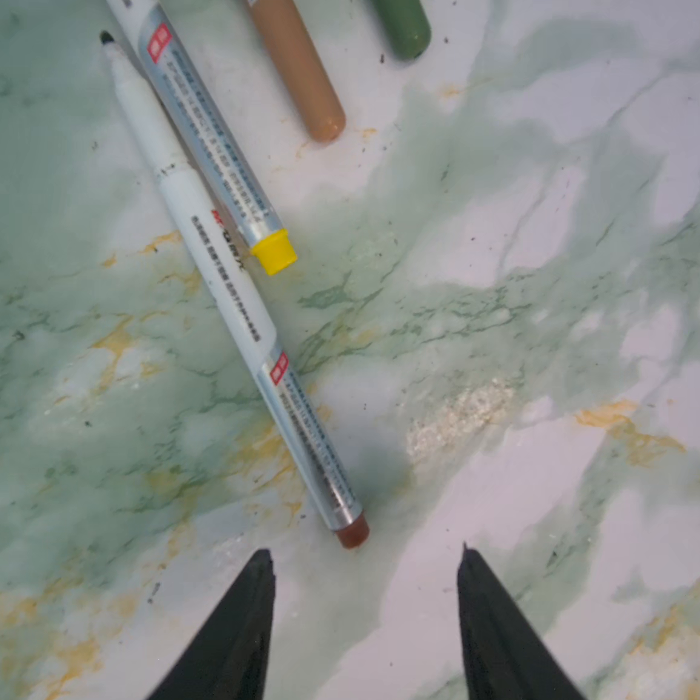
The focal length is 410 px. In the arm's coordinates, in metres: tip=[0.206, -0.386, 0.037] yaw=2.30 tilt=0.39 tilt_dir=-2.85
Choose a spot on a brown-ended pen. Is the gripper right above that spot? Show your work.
Brown-ended pen: at (228, 286)
Where the gripper would land: (349, 530)
Offset right in the picture ~ -0.029 m
Offset up in the picture ~ 0.062 m
Picture right, in the arm's axes = (cos(yaw), sin(yaw)) = (cos(2.30), sin(2.30)) = (-0.666, 0.746)
Picture up, in the arm's axes = (-sin(yaw), cos(yaw)) = (-0.746, -0.666)
Move = offset right * picture right + offset up * picture up = -0.029 * (-0.666, 0.746) + 0.062 * (-0.746, -0.666) = (-0.027, -0.063) m
Goal = tip + move = (0.206, -0.386) + (-0.027, -0.063) = (0.179, -0.449) m
Length of the move = sqrt((-0.027)**2 + (-0.063)**2) = 0.069 m
Lined up (within 0.02 m)? 0.069 >= 0.02, so no
